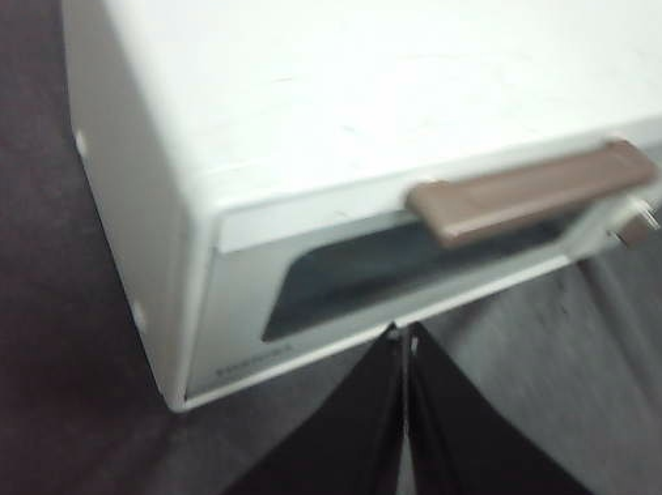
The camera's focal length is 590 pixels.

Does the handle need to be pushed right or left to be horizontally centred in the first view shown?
Left.

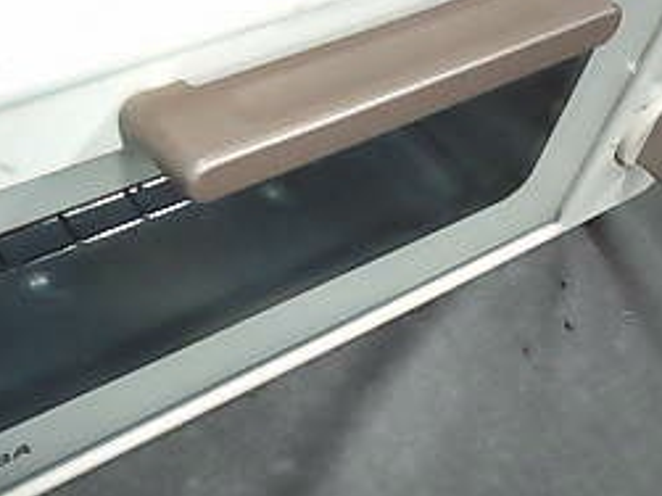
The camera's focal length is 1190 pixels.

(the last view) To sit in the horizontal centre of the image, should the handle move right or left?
Right.

